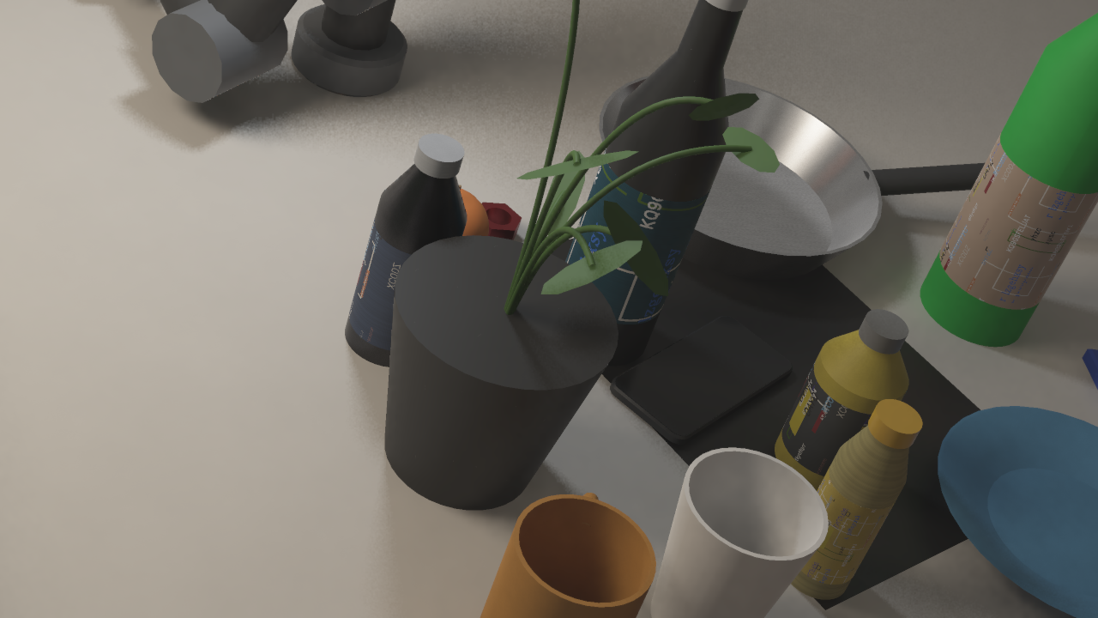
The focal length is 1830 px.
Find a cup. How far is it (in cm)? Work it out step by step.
Pixel: (746, 518)
Edge pixels: (671, 525), (807, 562)
Size in pixels = √((807 - 671)² + (562 - 525)²) = 141 px
Actual size ≈ 8.2 cm
Depth = focal length × actual size / size in pixels = 1830 × 8.2 / 141 = 106.4 cm
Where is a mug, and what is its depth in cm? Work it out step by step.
Pixel: (572, 562)
Edge pixels: (503, 555), (654, 555)
Size in pixels = 654 - 503 = 151 px
Actual size ≈ 8.6 cm
Depth = focal length × actual size / size in pixels = 1830 × 8.6 / 151 = 104.2 cm
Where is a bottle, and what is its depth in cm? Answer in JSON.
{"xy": [401, 233], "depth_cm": 116.8}
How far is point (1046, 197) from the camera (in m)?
1.356
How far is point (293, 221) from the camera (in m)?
1.328
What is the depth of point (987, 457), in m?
1.324
